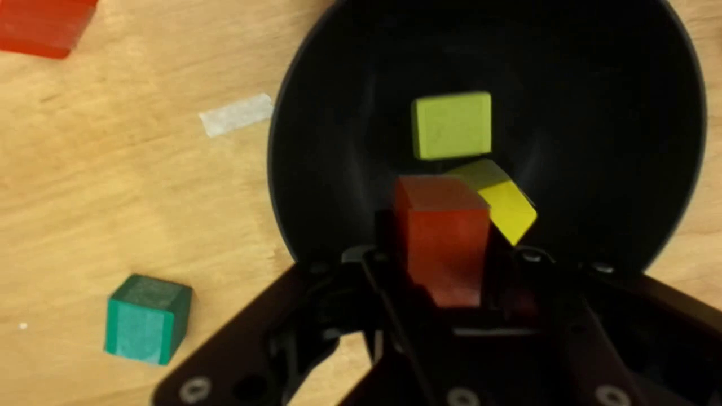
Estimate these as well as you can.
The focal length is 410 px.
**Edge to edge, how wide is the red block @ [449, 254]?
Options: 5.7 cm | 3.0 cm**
3.0 cm

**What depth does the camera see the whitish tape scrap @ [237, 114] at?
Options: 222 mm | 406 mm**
222 mm

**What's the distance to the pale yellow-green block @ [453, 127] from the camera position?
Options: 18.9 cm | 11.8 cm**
18.9 cm

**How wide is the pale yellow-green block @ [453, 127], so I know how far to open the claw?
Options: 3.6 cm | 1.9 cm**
3.6 cm

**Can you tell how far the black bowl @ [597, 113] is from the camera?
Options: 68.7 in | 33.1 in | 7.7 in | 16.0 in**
7.7 in

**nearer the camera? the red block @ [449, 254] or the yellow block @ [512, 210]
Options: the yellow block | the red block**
the red block

